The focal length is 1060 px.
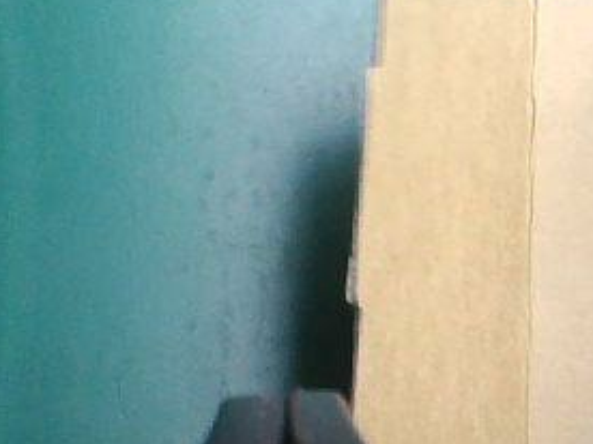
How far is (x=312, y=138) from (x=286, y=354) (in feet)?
0.235

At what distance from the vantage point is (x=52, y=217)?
327 mm

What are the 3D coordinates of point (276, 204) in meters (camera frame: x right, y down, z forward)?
(-0.007, -0.006, 0.340)

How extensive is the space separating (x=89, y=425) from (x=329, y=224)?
97 mm

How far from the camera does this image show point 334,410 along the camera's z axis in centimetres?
11.1

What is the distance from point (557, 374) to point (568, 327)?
0.050 ft

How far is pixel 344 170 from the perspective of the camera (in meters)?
0.346

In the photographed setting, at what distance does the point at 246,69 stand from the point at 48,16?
6.7cm

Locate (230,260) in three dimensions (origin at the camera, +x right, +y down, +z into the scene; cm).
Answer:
(-2.1, 1.2, 33.5)

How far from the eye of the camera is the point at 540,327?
0.327 meters

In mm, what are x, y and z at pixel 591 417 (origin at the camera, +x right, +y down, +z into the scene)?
(88, 59, 323)

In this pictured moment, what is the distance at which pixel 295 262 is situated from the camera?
0.334 m

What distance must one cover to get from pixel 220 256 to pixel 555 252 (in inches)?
4.13

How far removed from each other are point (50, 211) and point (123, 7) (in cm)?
7.5

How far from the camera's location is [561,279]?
1.090 feet

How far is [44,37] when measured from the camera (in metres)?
0.343

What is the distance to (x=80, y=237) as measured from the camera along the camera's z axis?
0.327 meters

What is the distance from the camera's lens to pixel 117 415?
31.5cm
